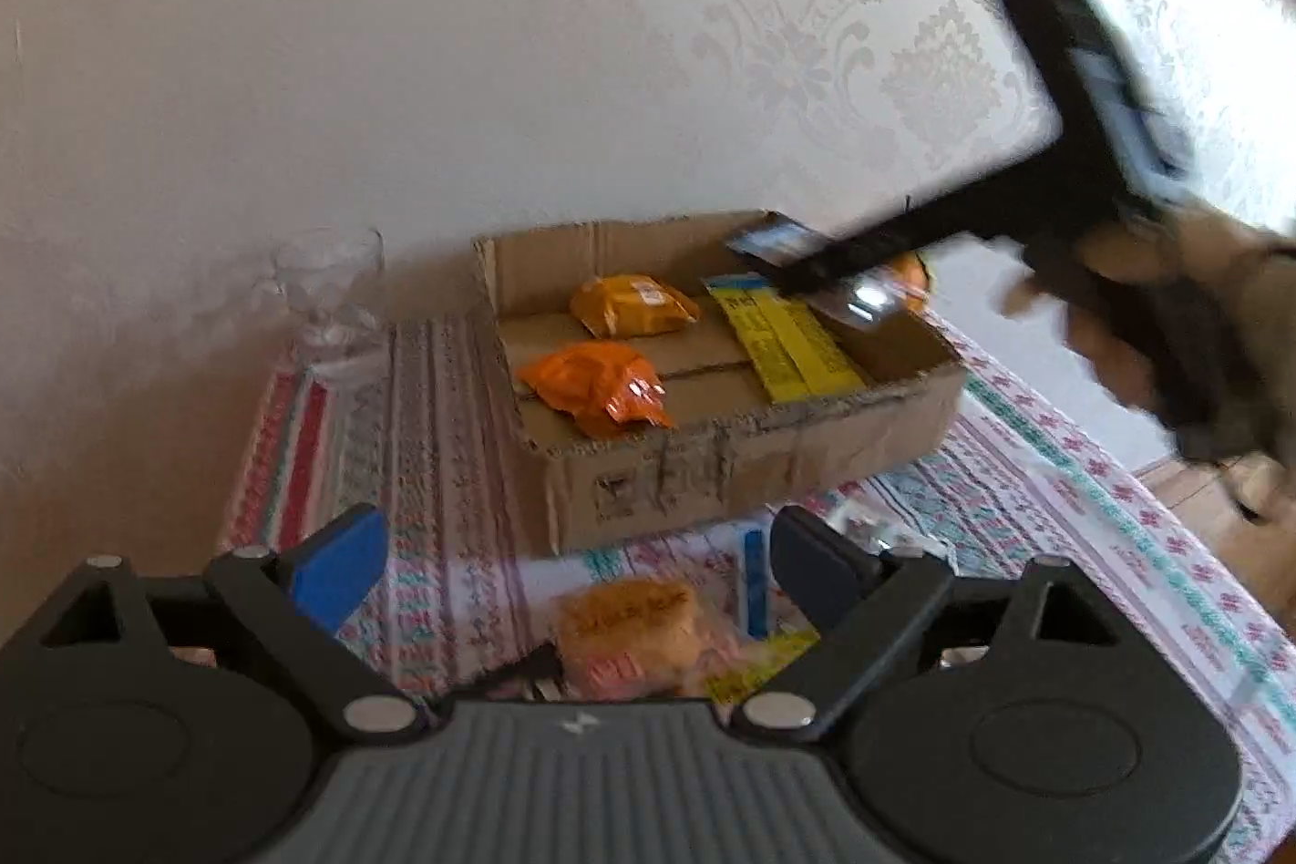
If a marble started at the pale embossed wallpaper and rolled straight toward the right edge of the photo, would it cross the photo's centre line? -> yes
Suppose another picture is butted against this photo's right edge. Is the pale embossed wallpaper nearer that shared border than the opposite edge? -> no
